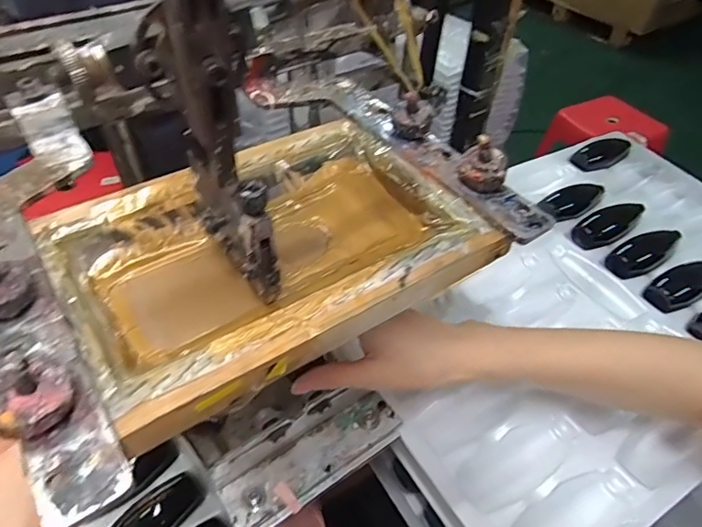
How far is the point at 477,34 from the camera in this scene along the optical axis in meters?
0.664

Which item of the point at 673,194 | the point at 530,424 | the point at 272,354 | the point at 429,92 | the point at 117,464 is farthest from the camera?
the point at 673,194

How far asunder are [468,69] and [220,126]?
1.795ft

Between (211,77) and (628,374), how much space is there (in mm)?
335

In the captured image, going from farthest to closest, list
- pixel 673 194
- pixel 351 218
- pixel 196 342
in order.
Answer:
pixel 673 194
pixel 351 218
pixel 196 342

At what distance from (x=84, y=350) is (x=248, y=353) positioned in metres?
0.077

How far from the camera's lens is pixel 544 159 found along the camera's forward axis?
0.689 m

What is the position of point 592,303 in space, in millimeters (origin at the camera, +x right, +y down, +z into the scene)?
(240, 40, 510)

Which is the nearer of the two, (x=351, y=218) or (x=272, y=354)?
(x=272, y=354)

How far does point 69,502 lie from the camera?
0.621 feet

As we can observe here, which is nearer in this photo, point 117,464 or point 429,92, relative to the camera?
point 117,464

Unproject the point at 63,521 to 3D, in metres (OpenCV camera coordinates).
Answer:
(-0.104, 0.094, 0.186)

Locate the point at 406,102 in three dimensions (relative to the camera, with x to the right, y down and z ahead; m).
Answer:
(0.039, -0.113, 0.360)

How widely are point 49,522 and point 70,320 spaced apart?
3.83 inches

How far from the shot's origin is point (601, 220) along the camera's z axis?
625 millimetres

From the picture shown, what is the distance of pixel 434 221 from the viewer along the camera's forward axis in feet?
1.093

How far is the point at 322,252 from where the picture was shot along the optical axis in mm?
327

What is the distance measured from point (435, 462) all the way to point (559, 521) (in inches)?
3.65

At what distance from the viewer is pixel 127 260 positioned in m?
0.311

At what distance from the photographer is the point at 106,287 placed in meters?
0.294

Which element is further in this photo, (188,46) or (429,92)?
(429,92)

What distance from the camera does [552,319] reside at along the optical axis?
49.6cm

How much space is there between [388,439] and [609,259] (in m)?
0.330
